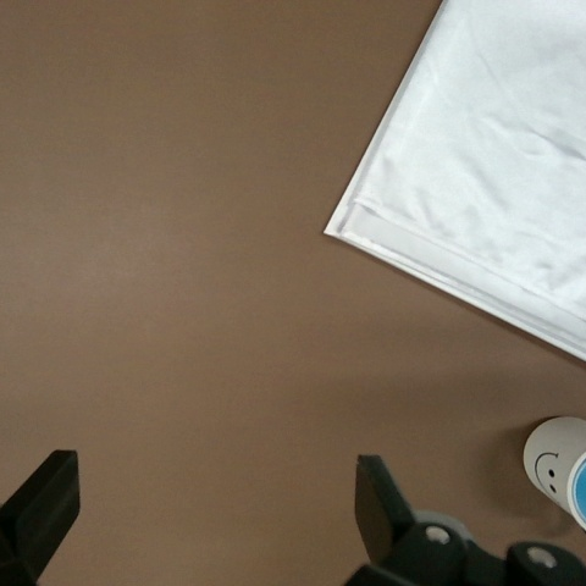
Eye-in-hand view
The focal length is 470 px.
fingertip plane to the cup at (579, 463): 10 in
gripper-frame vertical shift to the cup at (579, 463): 4 in down
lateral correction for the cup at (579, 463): 12 in right
